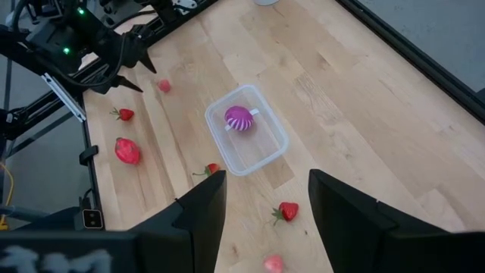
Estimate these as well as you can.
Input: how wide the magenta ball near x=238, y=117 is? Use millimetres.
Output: Best guess: 55 millimetres.
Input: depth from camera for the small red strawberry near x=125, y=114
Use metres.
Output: Looks like 0.629 metres.
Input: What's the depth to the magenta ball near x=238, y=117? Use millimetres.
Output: 485 millimetres, roughly.
